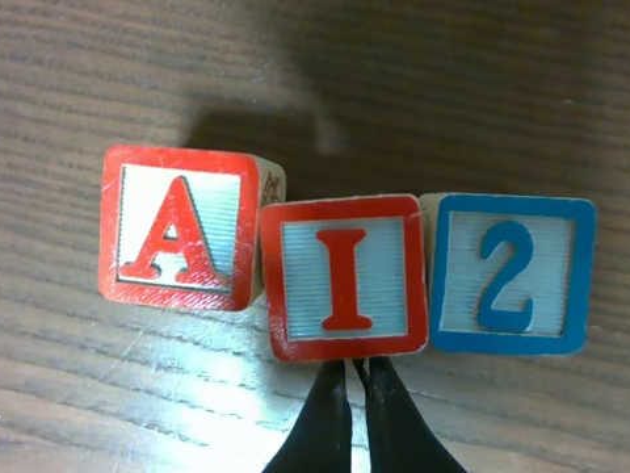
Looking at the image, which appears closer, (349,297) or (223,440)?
(349,297)

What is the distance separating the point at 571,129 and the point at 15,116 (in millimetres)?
142

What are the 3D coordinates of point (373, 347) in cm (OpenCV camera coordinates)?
(1.1, 2.1, 8.0)

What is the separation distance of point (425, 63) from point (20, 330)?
0.127 m

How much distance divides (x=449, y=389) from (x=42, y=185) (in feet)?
0.391

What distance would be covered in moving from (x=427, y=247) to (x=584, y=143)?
56 millimetres

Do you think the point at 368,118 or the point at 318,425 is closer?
the point at 318,425

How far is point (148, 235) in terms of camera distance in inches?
3.25

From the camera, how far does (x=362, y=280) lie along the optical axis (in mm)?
79

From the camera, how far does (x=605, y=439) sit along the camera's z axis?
0.107 meters

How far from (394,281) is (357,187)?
0.118 ft

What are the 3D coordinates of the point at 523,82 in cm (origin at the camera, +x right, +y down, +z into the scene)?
(5.2, -3.8, 10.1)

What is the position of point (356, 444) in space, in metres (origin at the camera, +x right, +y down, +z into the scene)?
(0.011, 0.056, 0.114)

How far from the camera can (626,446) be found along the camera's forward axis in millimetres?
107

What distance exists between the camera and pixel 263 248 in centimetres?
8.1

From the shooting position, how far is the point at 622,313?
0.104 metres

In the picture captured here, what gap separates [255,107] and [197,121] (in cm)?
1.5

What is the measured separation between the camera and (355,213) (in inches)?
3.09

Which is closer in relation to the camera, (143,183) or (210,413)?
(143,183)

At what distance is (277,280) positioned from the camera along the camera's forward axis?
81 mm

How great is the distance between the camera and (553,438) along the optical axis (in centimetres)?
10.9
